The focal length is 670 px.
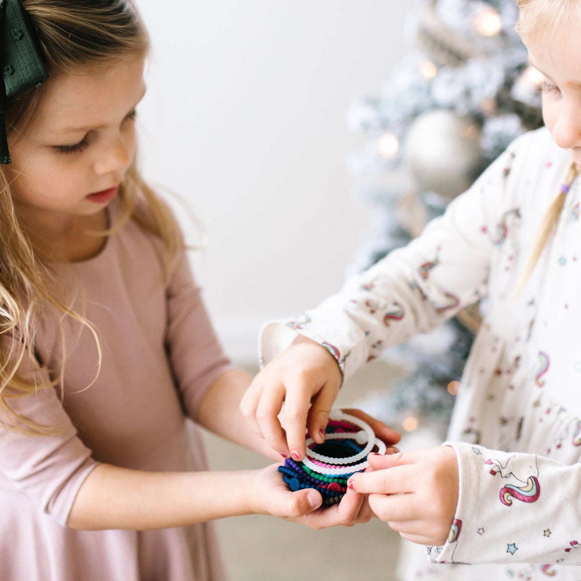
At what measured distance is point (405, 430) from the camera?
6.37 feet

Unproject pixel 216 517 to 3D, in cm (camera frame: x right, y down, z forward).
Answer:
(-9, 27, 80)

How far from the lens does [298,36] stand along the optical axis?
210cm

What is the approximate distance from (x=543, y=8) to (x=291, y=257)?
1.80 meters

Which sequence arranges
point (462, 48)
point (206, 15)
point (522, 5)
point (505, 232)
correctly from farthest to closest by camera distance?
point (206, 15) → point (462, 48) → point (505, 232) → point (522, 5)

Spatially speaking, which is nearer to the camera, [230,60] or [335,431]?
[335,431]

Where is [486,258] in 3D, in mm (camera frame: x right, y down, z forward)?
(269, -44, 919)

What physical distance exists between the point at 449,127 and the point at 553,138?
0.58 m

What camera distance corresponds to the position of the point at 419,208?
1.53 meters

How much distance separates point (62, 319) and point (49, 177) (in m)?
0.17

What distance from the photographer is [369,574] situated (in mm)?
1564

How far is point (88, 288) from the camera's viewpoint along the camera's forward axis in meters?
0.86

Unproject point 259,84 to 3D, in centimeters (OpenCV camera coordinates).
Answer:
(-10, -67, 216)

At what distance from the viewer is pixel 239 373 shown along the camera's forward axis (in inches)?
38.3

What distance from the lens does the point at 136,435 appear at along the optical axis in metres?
0.91

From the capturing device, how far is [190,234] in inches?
95.8

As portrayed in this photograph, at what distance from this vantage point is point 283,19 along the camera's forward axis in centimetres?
208

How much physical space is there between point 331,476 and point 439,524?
130 mm

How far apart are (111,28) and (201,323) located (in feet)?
1.38

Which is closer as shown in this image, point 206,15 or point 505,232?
point 505,232

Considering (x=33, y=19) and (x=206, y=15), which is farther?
(x=206, y=15)

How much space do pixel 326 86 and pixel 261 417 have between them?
1635mm

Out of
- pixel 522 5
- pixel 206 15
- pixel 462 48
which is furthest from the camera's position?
pixel 206 15
